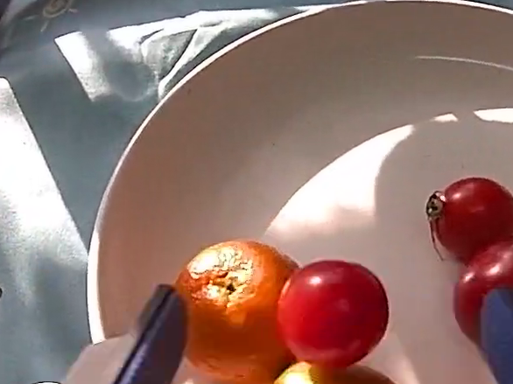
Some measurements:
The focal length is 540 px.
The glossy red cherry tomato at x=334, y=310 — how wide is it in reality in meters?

0.027 metres.

